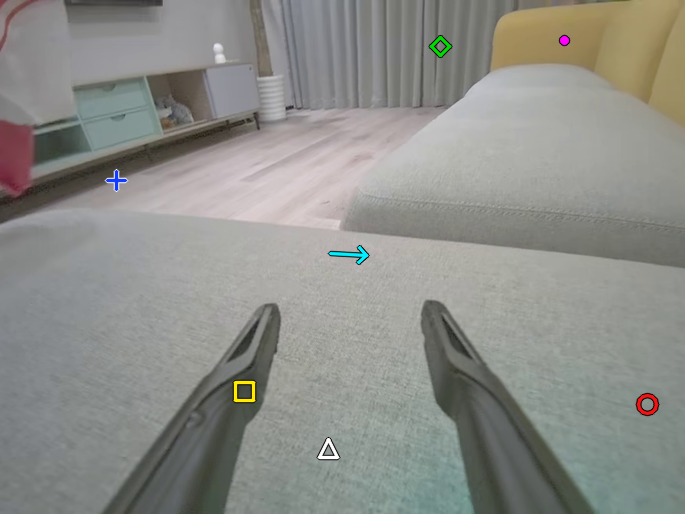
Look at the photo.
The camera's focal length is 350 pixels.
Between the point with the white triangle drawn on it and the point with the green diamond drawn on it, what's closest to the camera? point with the white triangle drawn on it
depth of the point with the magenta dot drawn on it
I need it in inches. 83.8
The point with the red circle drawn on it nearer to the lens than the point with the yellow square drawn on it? Nope
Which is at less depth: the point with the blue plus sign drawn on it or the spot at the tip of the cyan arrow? spot at the tip of the cyan arrow
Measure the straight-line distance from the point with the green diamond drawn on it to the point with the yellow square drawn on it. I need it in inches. 144.3
